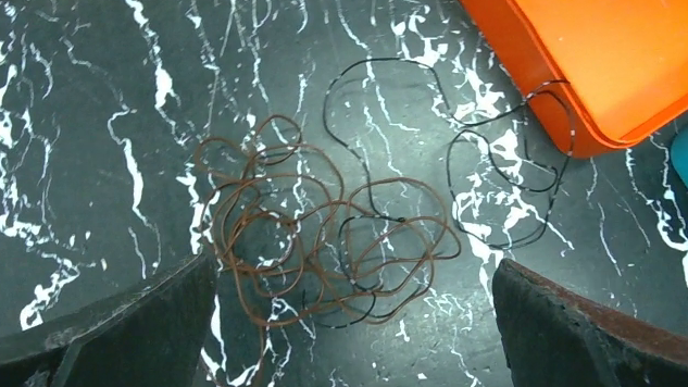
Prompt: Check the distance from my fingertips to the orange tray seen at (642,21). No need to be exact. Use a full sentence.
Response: From the end effector fingertips to the orange tray seen at (642,21) it is 12 in.

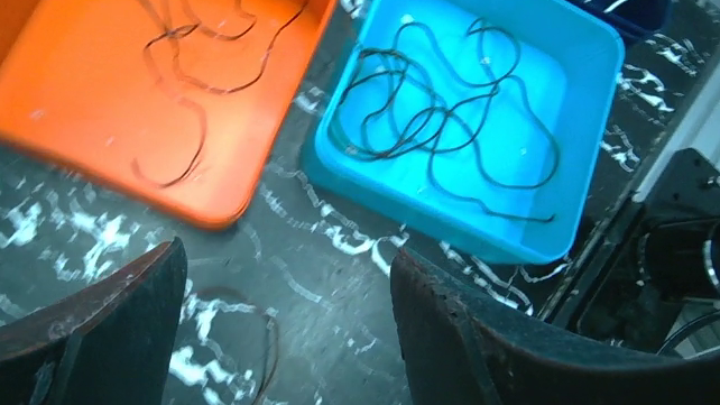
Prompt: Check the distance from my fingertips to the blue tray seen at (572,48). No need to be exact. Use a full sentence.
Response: From the end effector fingertips to the blue tray seen at (572,48) it is 14 in.

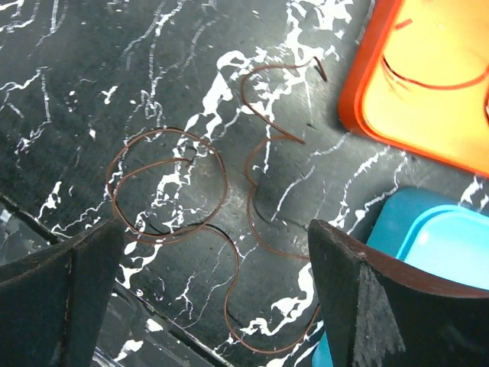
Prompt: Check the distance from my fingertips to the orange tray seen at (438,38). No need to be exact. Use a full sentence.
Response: From the end effector fingertips to the orange tray seen at (438,38) it is 8 in.

